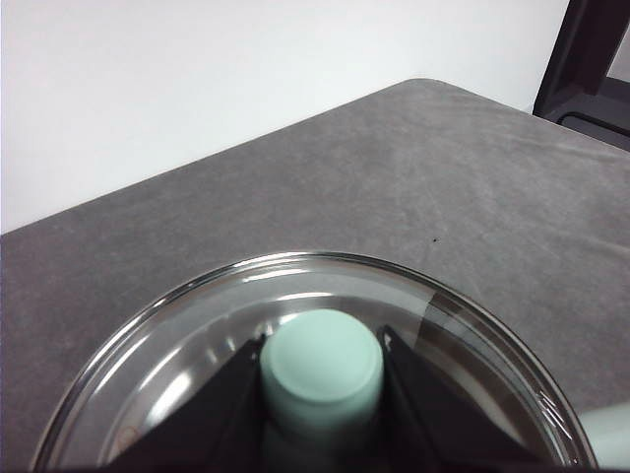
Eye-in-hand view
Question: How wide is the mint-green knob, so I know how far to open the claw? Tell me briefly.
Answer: To grasp the mint-green knob, the gripper must open about 2.6 cm.

